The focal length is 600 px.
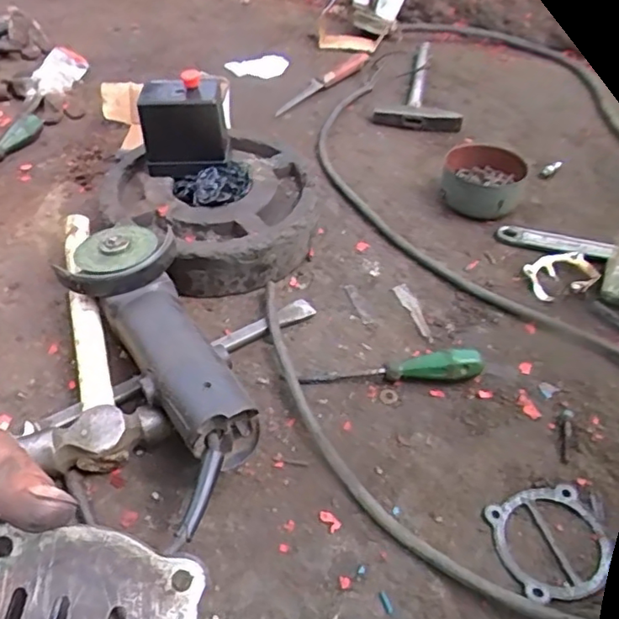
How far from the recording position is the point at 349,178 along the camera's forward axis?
2.679 feet

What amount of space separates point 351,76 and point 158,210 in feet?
1.61

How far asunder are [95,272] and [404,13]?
0.91m

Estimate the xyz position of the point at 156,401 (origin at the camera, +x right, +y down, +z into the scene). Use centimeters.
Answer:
(-12.4, 7.5, 48.5)

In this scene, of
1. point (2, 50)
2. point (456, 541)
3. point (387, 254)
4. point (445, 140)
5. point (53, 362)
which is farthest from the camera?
point (2, 50)

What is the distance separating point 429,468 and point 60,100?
78.4 centimetres

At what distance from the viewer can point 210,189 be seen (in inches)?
25.44

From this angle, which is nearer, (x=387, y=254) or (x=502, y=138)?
(x=387, y=254)

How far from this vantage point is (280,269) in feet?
2.10

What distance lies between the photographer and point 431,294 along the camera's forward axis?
66.3 cm

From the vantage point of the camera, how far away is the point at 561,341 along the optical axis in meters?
0.61

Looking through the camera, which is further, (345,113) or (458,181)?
(345,113)

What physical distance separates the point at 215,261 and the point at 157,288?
79 millimetres

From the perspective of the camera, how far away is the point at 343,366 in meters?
0.58

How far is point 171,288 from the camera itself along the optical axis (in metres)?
0.56

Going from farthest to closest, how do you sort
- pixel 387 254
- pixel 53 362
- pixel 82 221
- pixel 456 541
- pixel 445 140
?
pixel 445 140, pixel 387 254, pixel 82 221, pixel 53 362, pixel 456 541

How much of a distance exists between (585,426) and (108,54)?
93.8 centimetres

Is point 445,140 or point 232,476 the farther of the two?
point 445,140

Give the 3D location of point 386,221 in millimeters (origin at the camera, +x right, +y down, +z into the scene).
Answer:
(96, -110, 745)

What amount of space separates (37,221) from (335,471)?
1.555 ft

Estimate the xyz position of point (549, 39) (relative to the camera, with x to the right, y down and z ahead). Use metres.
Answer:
(0.511, -0.575, 1.273)

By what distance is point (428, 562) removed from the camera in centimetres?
44.6

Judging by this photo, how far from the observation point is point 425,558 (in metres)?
0.45
